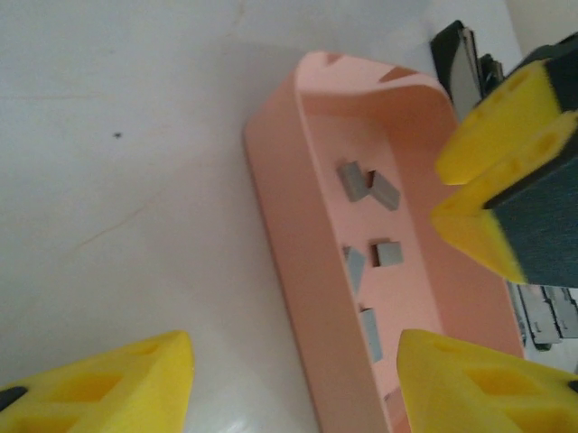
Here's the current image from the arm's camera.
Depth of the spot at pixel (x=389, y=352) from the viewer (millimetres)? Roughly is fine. 189 millimetres
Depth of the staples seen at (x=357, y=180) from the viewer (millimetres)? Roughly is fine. 197 millimetres
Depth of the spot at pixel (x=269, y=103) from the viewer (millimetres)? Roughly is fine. 147 millimetres
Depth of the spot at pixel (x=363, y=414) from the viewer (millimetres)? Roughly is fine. 117 millimetres
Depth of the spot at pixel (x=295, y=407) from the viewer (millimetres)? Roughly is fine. 145 millimetres
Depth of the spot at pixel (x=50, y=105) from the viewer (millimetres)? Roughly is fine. 110 millimetres
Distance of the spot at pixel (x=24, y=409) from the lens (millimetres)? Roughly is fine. 58 millimetres
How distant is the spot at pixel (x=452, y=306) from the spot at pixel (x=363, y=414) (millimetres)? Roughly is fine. 126 millimetres
